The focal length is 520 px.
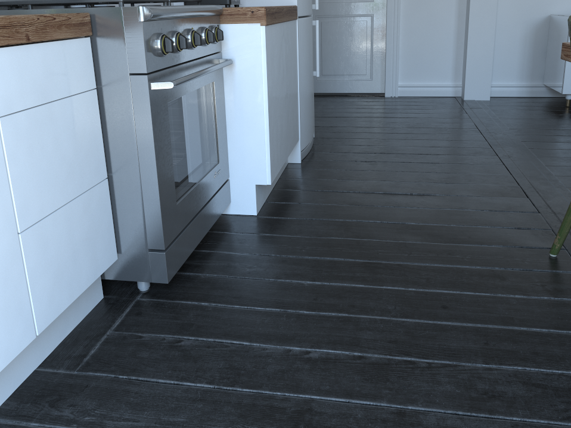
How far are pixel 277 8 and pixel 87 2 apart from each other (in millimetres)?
990

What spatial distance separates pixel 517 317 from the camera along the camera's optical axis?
1.55 meters

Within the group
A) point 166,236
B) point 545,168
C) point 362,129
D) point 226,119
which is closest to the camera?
point 166,236

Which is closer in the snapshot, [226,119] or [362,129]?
[226,119]

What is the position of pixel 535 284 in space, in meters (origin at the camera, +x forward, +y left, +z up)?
(1.71, -0.80, -0.22)

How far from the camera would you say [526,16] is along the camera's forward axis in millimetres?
4480

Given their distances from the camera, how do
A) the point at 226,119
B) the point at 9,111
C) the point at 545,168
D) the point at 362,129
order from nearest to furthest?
the point at 9,111 < the point at 226,119 < the point at 545,168 < the point at 362,129

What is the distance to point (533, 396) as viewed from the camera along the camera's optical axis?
1.26 metres

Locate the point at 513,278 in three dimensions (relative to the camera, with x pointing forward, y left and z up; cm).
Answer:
(176, -75, -21)

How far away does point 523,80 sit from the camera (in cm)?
469

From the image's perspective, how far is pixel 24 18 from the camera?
3.70ft

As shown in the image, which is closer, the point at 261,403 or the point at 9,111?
the point at 9,111

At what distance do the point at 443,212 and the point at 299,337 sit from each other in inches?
42.0

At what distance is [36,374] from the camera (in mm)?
1392

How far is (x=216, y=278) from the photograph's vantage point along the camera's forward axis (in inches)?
71.5

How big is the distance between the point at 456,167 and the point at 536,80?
2473 mm

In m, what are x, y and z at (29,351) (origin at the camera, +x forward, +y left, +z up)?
(1.38, 0.64, -0.34)

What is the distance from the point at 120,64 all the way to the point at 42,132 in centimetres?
31

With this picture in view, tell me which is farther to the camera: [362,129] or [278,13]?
[362,129]

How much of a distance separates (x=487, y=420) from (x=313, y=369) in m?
0.41

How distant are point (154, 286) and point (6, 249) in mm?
665

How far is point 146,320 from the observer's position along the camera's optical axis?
1.60m

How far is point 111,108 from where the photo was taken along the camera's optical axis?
1481 mm
